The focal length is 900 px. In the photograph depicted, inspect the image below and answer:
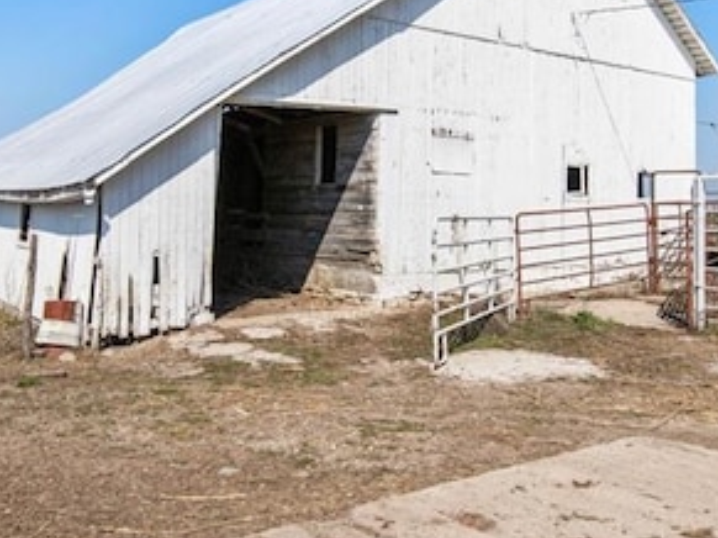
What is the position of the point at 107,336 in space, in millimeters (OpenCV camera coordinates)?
(-3394, 887, 12329)

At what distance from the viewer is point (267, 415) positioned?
8.46 m

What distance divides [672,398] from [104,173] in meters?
7.42

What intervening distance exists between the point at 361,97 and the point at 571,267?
606 centimetres

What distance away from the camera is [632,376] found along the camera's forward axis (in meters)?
9.97

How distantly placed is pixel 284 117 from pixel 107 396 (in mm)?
9037

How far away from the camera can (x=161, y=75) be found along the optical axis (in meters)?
19.8

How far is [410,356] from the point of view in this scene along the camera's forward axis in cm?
1134

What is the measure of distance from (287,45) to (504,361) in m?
6.04

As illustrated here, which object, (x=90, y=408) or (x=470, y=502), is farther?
(x=90, y=408)

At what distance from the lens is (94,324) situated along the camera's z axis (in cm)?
1220

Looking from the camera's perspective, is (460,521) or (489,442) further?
(489,442)

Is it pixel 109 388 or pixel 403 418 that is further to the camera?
pixel 109 388

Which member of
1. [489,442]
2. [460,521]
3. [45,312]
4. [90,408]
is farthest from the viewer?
[45,312]

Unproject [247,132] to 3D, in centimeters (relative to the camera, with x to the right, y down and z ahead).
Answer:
(-234, -290, 1874)

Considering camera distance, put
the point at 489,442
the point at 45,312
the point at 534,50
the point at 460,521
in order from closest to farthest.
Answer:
the point at 460,521 < the point at 489,442 < the point at 45,312 < the point at 534,50

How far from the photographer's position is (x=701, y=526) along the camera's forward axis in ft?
17.4

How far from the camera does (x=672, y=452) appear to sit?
6866 millimetres

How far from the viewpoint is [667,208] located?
2062 cm

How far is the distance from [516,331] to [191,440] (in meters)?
6.05

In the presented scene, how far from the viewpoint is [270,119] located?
677 inches

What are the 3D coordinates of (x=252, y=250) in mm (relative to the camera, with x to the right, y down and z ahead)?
(-2191, -415, 18646)

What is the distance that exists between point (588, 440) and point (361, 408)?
2.27m
